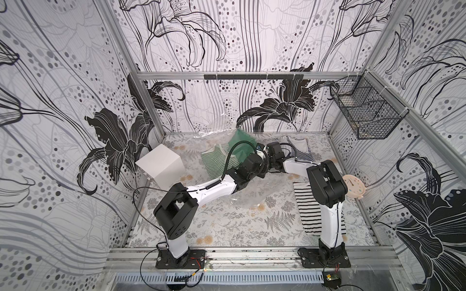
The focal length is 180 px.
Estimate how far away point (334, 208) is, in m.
0.579
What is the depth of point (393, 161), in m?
0.784
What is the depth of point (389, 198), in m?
0.795
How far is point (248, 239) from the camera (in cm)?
80.6
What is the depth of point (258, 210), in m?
0.889
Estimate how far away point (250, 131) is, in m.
1.266
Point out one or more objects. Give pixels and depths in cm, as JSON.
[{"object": "black wire basket", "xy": [370, 106], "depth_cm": 91.0}]
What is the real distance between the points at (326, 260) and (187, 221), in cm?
54.7
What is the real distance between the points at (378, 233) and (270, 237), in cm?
53.6
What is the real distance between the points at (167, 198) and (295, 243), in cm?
61.6
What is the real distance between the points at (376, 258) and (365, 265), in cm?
6.5
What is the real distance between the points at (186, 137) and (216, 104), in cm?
31.5
